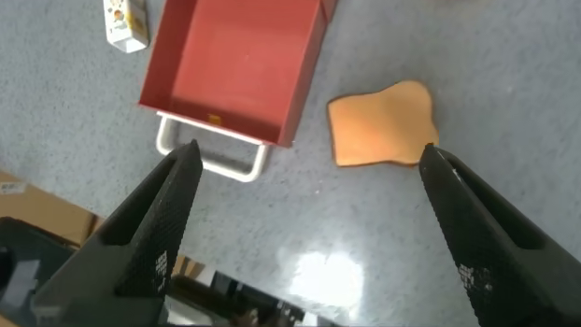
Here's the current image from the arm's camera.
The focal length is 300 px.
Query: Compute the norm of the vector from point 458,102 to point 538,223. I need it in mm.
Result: 156mm
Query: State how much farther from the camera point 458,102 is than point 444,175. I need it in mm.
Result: 247mm
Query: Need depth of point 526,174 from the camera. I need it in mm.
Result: 331mm
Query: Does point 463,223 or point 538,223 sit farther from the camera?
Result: point 538,223
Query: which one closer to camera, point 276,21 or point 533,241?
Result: point 533,241
